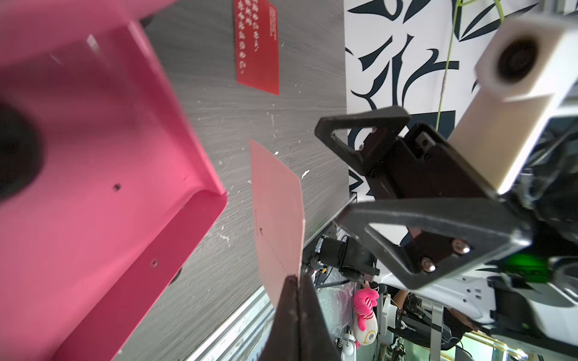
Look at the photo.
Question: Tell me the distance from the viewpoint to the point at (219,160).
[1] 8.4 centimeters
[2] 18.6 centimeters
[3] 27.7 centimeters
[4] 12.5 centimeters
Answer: [3]

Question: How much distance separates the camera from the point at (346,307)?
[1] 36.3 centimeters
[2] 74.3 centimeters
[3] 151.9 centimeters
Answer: [2]

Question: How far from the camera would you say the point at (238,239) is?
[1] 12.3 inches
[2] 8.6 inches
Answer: [1]

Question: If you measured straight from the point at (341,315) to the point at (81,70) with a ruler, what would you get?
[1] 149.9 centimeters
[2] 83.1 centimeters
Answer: [2]

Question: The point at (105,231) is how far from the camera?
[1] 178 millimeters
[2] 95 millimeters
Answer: [1]

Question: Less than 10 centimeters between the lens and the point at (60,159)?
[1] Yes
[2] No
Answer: [2]

